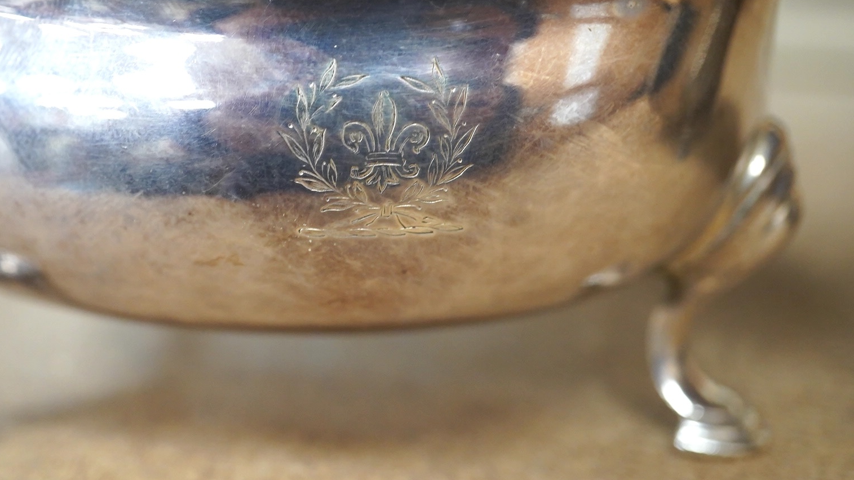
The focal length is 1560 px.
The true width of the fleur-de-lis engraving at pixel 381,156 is 0.020m.
